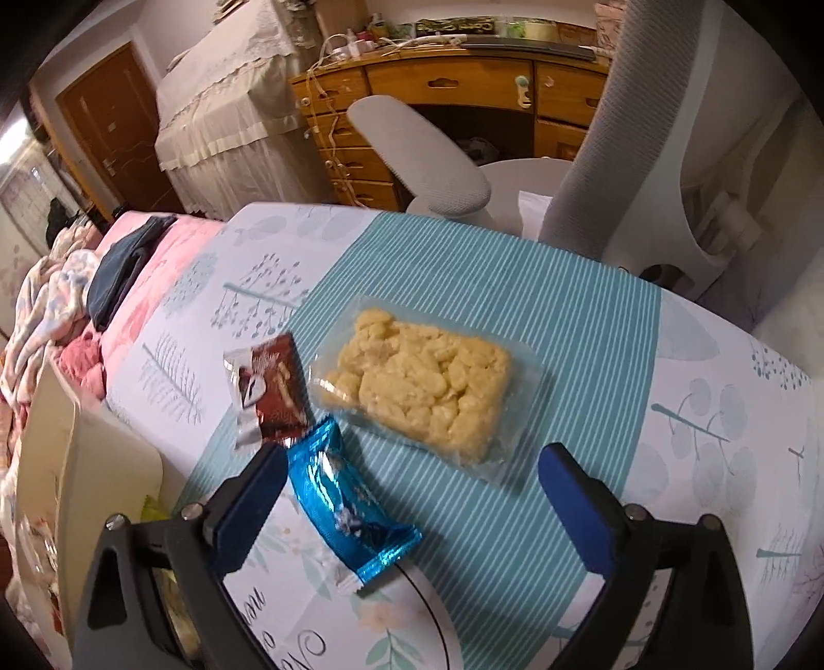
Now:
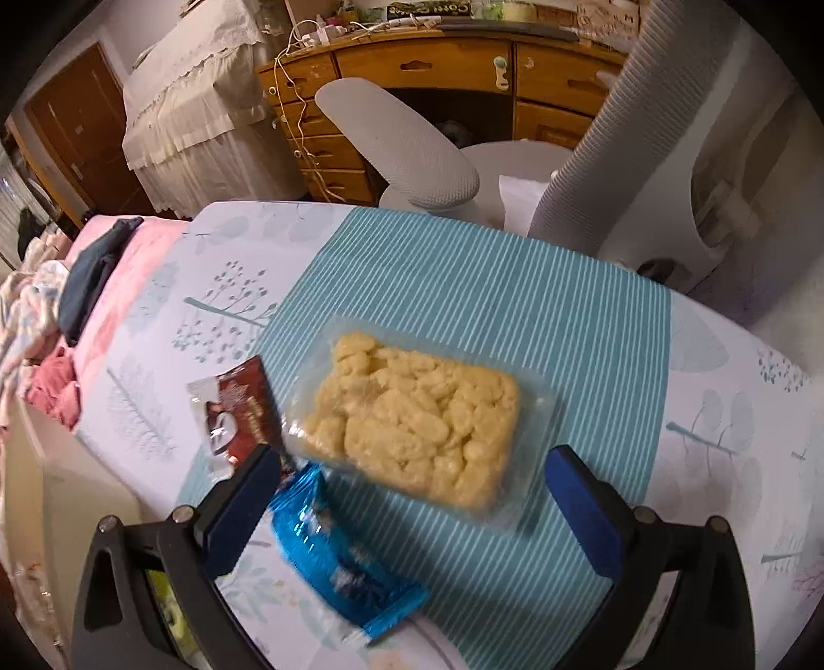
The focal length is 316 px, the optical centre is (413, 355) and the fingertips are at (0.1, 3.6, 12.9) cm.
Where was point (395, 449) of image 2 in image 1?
[400, 396]
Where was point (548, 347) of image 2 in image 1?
[542, 330]
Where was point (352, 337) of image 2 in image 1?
[372, 311]
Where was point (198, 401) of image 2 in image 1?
[232, 368]
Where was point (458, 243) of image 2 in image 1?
[469, 244]
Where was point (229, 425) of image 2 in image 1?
[259, 385]
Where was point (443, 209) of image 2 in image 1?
[458, 215]
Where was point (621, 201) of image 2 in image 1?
[618, 209]
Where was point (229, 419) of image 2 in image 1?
[260, 381]
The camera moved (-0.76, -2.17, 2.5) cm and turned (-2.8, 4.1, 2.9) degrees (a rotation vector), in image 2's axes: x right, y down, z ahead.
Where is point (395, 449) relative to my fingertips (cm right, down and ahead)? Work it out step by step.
In image 1: (400, 396)
Lens distortion: small
Without the rotation = (400, 396) rotated by (2.8, -4.1, -2.9) degrees = (379, 382)
Parallax in y = 382 − 449 = -67 px
Pixels from centre = 382 − 355 = 27 px
Depth = (focal length × move down − pixels from centre × move ahead) ÷ parallax = (316 × (-2.17) − 27 × 2.5) ÷ (-67) = (-685.72 − 67.5) ÷ (-67) = -753.22 ÷ (-67) = 11.2 cm
Right of the camera = (x − centre x) × depth ÷ focal length = (395 − 413) × 11.2 ÷ 316 = -0.6 cm
Down from the camera = (y − centre y) × depth ÷ focal length = (449 − 355) × 11.2 ÷ 316 = 3.3 cm
Offset = (right, down, depth) − fingertips = (-0.6, 3.3, 11.2) − (0.1, 3.6, 12.9) = (-0.7, -0.3, -1.7) cm
Is that point where the fingertips would close? yes
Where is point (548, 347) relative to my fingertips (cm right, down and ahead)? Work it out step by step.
In image 1: (542, 330)
Lens distortion: small
Without the rotation = (542, 330) rotated by (2.8, -4.1, -2.9) degrees = (515, 309)
Parallax in y = 309 − 347 = -38 px
Pixels from centre = 309 − 355 = -46 px
Depth = (focal length × move down − pixels from centre × move ahead) ÷ parallax = (316 × (-2.17) − (-46) × 2.5) ÷ (-38) = (-685.72 − (-115)) ÷ (-38) = -570.72 ÷ (-38) = 15.0 cm
Right of the camera ≈ 6.9 cm
Down from the camera ≈ -0.4 cm
Offset = (right, down, depth) − fingertips = (6.9, -0.4, 15.0) − (0.1, 3.6, 12.9) = (6.8, -4.0, 2.1) cm
Is that point where the fingertips would close? no
